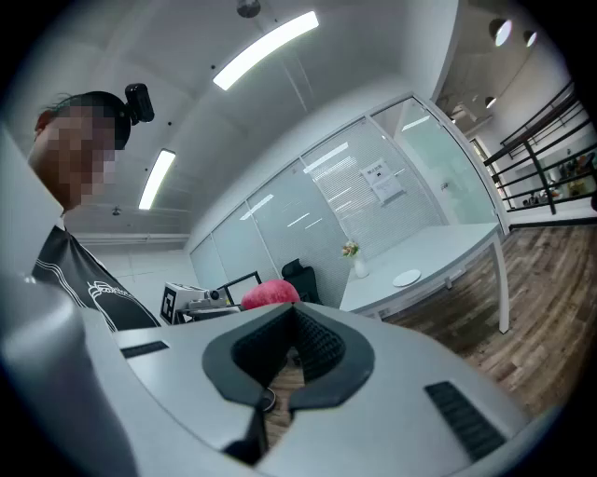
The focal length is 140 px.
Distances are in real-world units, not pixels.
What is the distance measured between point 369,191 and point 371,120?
3.356 feet

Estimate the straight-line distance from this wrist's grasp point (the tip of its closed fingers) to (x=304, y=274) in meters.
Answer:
1.664

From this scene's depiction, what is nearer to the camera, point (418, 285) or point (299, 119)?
point (418, 285)

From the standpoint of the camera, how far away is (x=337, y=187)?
1691mm

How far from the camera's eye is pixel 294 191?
1923 mm

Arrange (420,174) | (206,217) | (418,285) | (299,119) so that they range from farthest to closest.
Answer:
(206,217), (299,119), (420,174), (418,285)

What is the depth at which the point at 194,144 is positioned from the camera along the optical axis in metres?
1.982

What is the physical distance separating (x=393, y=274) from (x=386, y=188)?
1118 millimetres

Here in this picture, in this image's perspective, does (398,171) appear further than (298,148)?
No

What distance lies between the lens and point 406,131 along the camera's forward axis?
134.0cm

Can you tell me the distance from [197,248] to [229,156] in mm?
2177

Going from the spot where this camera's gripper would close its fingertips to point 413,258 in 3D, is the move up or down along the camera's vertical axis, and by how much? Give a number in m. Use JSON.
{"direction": "down", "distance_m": 0.107}

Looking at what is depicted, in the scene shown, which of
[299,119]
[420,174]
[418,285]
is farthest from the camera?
[299,119]

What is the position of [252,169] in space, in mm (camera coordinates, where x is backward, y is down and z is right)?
(-2214, -1134, -782)

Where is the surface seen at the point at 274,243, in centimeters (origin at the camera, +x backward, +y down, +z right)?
(-205.8, 12.2, -34.7)

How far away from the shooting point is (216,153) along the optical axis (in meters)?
2.378

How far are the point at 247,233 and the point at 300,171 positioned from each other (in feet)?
4.215

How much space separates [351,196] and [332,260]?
833 mm

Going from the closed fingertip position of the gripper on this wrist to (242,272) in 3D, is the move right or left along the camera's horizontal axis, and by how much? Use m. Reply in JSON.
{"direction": "left", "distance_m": 0.955}

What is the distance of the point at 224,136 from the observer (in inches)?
84.86

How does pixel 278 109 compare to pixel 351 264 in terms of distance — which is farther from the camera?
pixel 278 109

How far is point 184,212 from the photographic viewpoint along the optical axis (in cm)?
303.5

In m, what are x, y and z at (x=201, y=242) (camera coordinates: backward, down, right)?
(-2.811, 0.166, -2.190)

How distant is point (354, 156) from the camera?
158.4 centimetres

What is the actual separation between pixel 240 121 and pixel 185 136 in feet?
3.344

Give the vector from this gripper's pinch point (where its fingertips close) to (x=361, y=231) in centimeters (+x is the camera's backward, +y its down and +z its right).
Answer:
(-148.6, -9.9, 75.9)

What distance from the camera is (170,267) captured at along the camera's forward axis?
8.591 ft
